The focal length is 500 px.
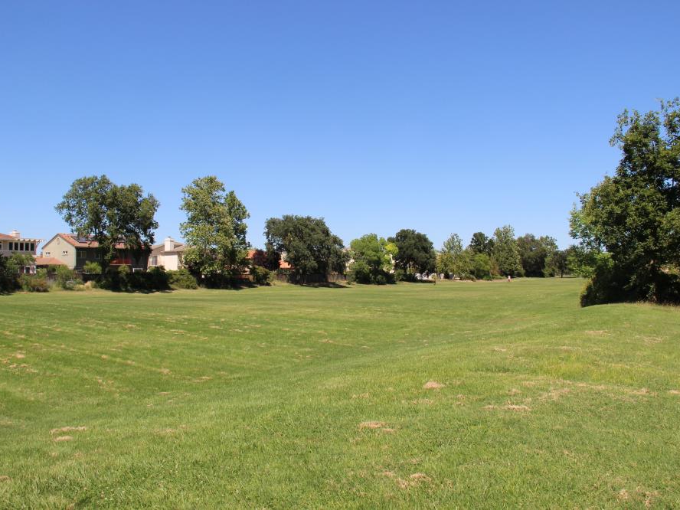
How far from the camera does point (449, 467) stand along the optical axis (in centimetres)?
660

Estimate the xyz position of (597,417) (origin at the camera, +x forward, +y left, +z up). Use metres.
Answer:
(8.88, -4.53, -2.86)

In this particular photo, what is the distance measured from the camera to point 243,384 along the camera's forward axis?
17.4 meters

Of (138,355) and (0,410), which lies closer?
(0,410)

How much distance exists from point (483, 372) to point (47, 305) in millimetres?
39847

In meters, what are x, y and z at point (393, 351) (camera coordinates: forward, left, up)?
(22.72, -2.43, -4.38)

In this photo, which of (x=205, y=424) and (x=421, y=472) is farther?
(x=205, y=424)

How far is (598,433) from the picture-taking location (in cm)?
794

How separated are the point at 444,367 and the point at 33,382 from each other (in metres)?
14.1

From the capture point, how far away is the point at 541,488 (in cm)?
596

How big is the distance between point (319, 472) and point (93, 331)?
24.5m

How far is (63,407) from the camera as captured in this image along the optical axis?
48.9 feet

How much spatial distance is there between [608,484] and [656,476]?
74 cm

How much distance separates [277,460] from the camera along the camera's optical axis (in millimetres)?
7220

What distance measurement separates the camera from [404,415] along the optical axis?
9343mm

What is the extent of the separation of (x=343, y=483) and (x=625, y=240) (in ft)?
110

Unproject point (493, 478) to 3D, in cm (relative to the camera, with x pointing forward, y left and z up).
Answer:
(623, -190, -277)

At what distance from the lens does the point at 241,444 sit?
8043 mm

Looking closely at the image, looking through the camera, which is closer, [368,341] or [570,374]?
[570,374]

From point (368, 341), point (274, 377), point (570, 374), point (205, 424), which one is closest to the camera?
point (205, 424)

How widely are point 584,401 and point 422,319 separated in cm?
2836

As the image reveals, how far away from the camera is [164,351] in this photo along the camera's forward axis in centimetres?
2329

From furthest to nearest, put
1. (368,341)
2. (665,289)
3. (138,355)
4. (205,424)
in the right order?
(665,289) → (368,341) → (138,355) → (205,424)
